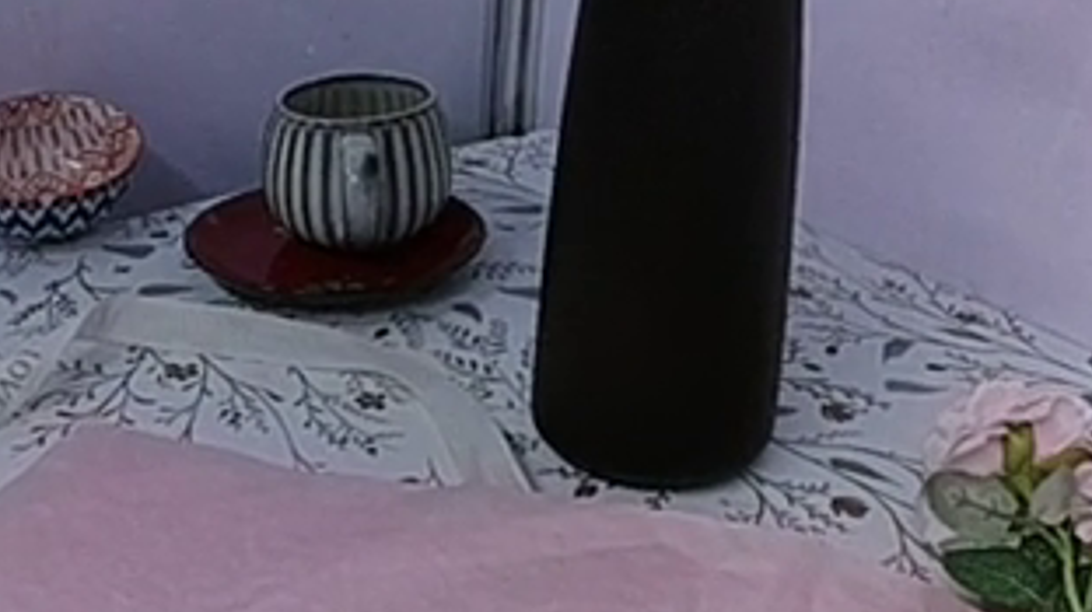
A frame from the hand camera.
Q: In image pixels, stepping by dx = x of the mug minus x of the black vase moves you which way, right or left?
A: Left
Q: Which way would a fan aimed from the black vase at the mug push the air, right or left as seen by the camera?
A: Left
